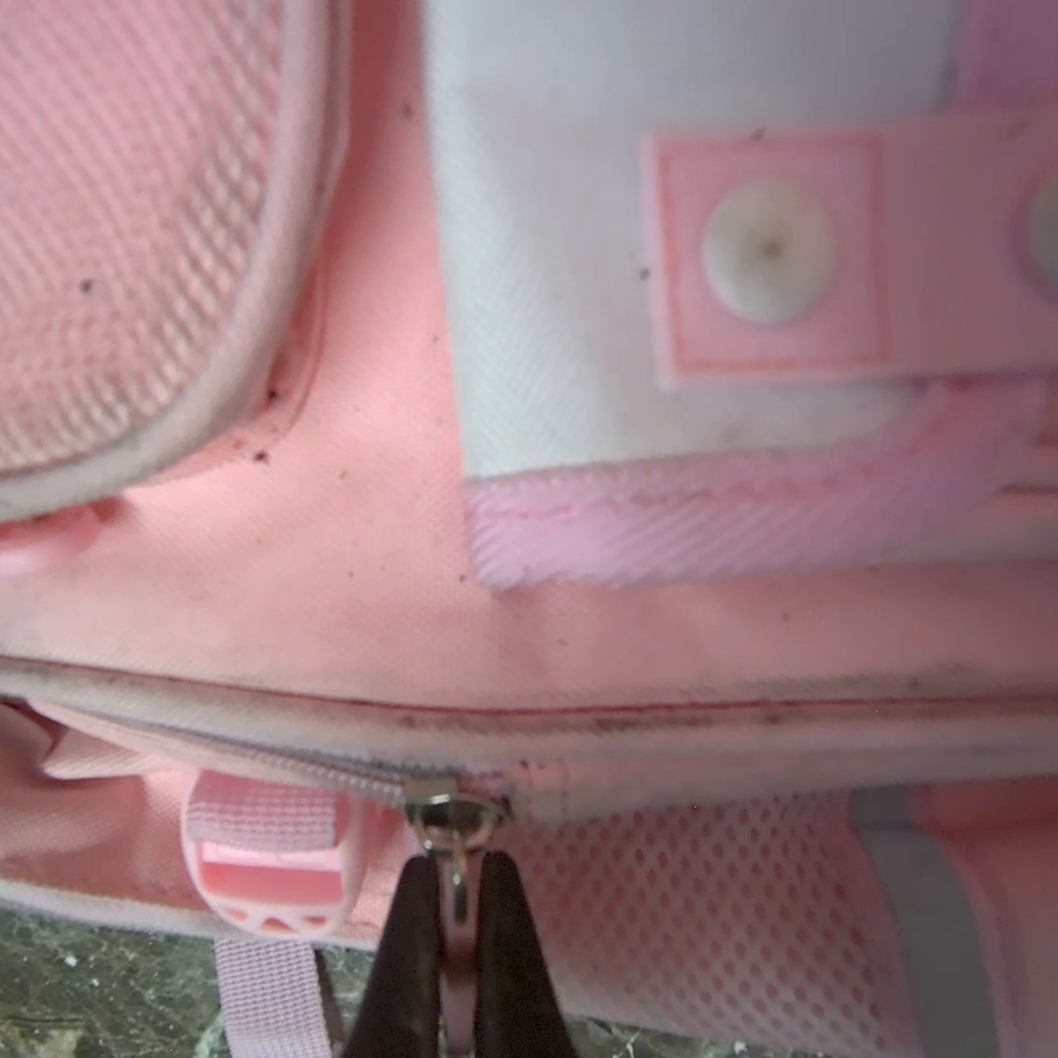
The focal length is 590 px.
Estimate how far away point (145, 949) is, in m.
0.159
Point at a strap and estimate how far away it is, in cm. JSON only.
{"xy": [272, 975], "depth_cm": 15.3}
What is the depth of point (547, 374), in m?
0.062
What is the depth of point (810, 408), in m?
0.060
